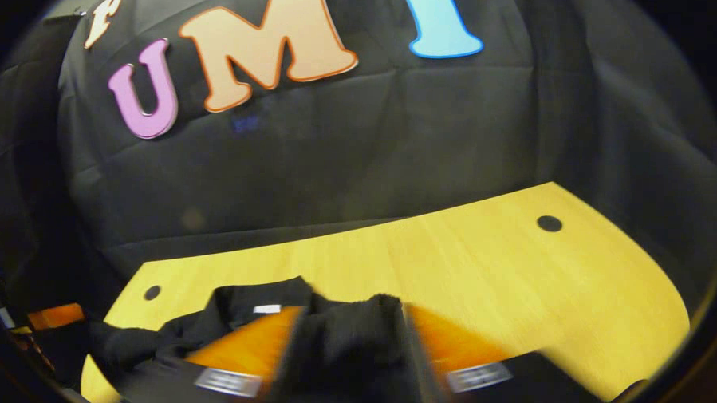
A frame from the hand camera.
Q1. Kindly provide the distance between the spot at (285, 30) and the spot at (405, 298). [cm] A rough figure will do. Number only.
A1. 63

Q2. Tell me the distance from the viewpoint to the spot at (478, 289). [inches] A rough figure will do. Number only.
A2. 13

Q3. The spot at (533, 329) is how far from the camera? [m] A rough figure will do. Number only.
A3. 0.23

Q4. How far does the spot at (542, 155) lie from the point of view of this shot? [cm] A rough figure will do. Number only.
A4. 56

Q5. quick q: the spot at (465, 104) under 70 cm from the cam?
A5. Yes

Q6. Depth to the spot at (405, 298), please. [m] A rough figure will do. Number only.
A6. 0.34

